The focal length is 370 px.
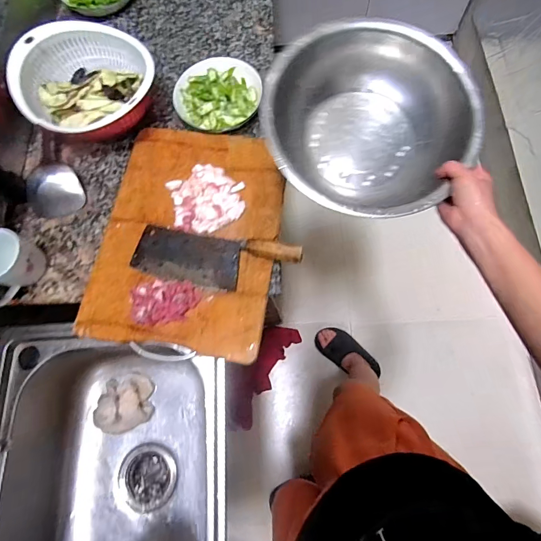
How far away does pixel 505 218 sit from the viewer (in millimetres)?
1273

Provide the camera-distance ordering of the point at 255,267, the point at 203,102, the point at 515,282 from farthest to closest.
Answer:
the point at 203,102 > the point at 255,267 > the point at 515,282

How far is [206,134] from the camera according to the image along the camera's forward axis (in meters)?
0.679

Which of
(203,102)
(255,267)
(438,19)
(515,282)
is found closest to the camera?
(515,282)

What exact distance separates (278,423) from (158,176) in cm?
91.8

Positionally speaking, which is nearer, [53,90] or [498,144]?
[53,90]

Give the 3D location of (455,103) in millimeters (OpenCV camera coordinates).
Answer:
(241, -219, 455)

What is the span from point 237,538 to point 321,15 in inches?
71.09

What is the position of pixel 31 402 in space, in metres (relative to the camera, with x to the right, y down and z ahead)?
(-0.394, 0.214, 0.638)

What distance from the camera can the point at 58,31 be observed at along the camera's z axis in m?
0.659

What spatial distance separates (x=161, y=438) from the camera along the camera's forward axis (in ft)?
2.441

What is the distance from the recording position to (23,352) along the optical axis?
624 millimetres

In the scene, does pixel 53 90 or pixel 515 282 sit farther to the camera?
pixel 53 90

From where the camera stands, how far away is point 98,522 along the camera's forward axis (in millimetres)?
703

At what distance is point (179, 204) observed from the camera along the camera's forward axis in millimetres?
620

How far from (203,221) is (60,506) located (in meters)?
0.561

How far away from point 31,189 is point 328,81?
1.796ft

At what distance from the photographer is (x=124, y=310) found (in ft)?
1.974

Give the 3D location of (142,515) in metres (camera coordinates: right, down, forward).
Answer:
(-0.230, 0.437, 0.712)

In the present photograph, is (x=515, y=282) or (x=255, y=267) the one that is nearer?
(x=515, y=282)

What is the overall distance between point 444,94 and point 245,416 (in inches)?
42.75

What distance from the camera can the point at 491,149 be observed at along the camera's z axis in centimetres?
132.5

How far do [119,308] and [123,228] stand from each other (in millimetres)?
137
